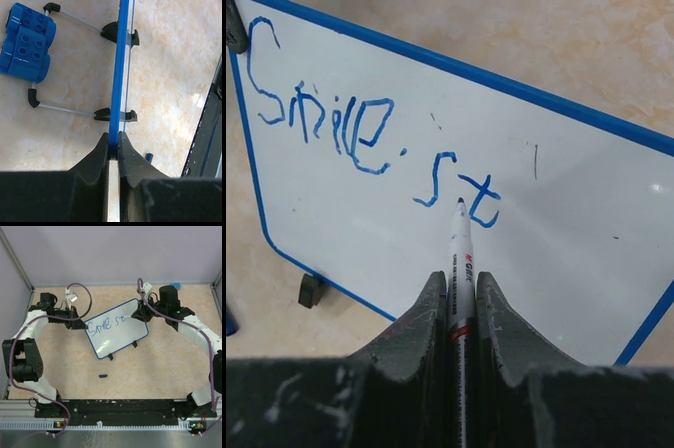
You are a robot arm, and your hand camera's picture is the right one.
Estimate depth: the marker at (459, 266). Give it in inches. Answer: 5.5
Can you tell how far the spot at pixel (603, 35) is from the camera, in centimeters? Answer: 38.7
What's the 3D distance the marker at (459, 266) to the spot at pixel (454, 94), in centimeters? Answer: 10.9
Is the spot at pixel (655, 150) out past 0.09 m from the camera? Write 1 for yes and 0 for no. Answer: 1
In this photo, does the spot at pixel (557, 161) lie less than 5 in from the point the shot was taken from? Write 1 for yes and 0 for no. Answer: 0
